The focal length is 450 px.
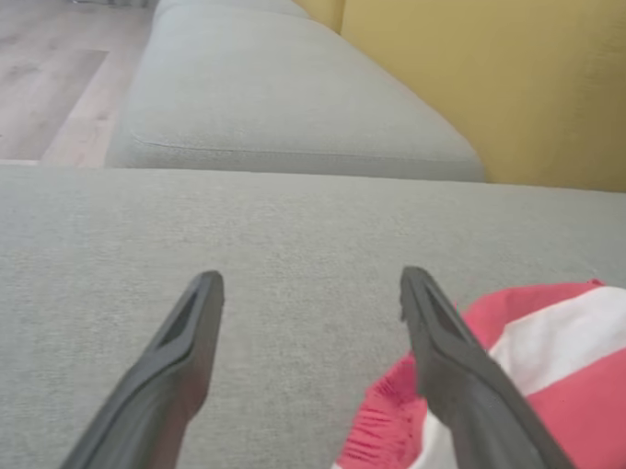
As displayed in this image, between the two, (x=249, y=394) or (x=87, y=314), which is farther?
(x=87, y=314)

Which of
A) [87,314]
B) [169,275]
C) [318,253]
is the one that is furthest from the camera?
[318,253]

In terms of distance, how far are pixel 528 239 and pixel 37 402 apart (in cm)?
37.1

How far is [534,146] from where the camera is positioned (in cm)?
67.9

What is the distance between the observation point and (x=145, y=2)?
3.27m

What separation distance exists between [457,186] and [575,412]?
33.5cm

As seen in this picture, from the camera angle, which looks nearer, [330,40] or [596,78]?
[596,78]

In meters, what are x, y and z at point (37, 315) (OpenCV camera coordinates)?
(-0.152, 0.045, 0.243)

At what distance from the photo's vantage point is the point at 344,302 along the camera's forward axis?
0.931 ft

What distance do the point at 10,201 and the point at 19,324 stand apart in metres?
0.15

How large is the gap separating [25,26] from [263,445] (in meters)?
2.89

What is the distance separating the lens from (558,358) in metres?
0.21

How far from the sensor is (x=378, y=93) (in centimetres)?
80.3

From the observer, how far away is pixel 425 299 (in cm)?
9.5

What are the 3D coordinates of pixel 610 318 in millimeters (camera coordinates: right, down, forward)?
(148, 42, 221)

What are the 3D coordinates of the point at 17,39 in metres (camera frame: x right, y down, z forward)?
(-1.411, -0.938, 2.113)

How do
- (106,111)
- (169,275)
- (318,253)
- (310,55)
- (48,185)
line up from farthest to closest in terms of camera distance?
(106,111), (310,55), (48,185), (318,253), (169,275)

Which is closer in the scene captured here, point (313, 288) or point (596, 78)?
point (313, 288)

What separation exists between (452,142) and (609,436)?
0.59 meters

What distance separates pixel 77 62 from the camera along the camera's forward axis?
6.259 ft

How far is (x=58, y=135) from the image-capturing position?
1302mm

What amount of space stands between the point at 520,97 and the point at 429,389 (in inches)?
28.37

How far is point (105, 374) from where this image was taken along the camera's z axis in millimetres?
219
